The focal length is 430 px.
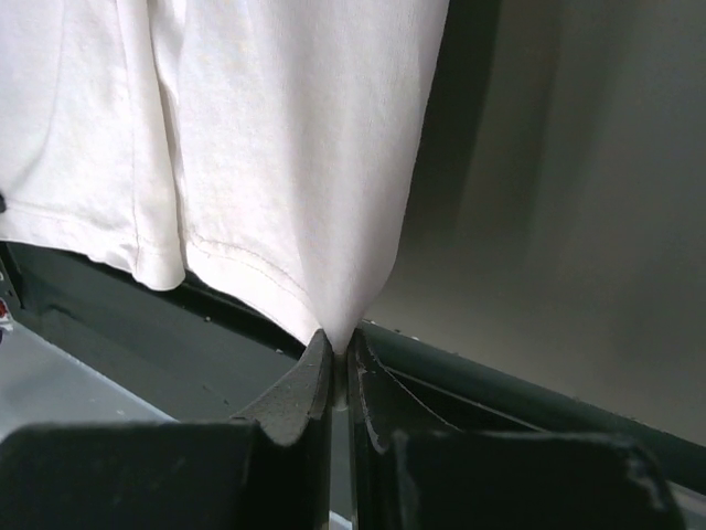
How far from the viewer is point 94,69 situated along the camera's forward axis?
185 millimetres

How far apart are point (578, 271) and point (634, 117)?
0.164ft

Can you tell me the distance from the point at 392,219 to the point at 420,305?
0.066 m

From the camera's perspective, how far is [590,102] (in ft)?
0.390

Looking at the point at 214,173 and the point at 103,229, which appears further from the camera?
the point at 103,229

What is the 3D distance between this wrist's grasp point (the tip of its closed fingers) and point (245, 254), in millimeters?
53

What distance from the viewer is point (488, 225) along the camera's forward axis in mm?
151

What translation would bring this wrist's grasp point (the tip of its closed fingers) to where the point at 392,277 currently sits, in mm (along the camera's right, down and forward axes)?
(19, -16, 34)

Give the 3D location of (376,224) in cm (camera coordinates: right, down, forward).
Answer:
(0.6, -1.3, 12.5)

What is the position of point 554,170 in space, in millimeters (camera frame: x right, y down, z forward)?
(61, -30, 132)

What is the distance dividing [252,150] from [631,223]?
4.93 inches

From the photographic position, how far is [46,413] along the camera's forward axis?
1.559 ft

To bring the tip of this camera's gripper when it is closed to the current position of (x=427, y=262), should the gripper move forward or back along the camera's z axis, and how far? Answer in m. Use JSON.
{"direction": "forward", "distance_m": 0.021}

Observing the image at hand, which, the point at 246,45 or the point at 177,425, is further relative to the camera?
the point at 246,45

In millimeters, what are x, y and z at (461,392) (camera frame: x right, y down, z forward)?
(48, 57, 195)

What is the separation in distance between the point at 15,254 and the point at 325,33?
37.9 cm

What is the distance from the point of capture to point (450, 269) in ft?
0.547

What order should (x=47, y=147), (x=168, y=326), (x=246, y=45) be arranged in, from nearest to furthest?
(x=246, y=45) < (x=47, y=147) < (x=168, y=326)

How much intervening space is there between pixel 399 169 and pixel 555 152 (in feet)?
0.162

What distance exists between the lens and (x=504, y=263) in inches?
6.08

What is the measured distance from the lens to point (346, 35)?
0.115 metres

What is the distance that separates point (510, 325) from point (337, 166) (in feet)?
0.303

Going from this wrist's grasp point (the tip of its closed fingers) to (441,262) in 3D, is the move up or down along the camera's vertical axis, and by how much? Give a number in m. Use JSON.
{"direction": "up", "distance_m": 0.022}

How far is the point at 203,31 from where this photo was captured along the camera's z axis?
0.482 feet

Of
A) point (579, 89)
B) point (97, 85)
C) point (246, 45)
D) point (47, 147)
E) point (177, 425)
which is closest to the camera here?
point (177, 425)

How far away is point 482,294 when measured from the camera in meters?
0.165
